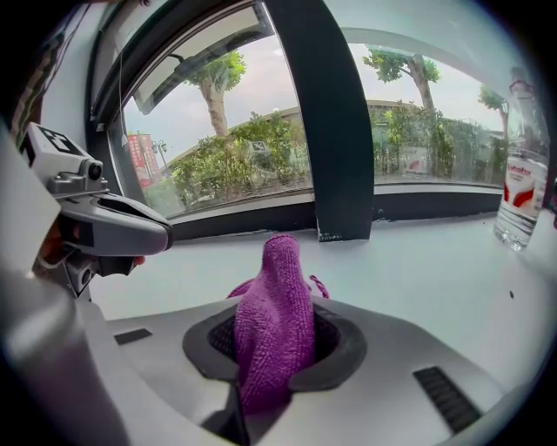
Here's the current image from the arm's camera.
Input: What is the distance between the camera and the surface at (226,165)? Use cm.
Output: ~30 centimeters
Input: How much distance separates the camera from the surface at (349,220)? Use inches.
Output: ~6 inches
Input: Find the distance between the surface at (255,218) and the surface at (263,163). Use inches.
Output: ~5 inches
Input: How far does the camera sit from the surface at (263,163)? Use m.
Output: ~0.28 meters
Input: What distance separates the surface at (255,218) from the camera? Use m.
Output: ~0.24 meters
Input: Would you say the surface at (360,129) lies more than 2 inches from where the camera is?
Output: Yes
